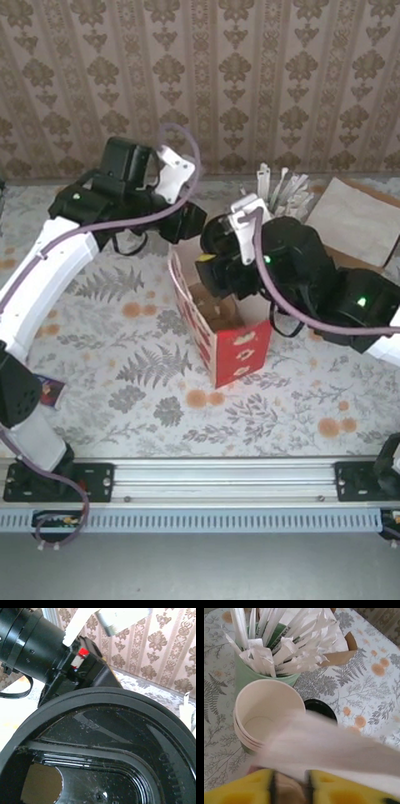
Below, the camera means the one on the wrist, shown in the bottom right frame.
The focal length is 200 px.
How far does the camera sit from the flat black disc located at (321, 707) (cm)? Roughly is fine. Return JSON.
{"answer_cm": 42}

does the tool need to go right to center on the takeout coffee located at (266, 711)
Return JSON.
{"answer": false}

right shift needed to reach the flat black disc located at (321, 707)? Return JSON.
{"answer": true}

How far away does the takeout coffee located at (266, 711) sit from the point where this was shot (cm)? Roughly is fine. Return JSON.
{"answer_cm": 33}

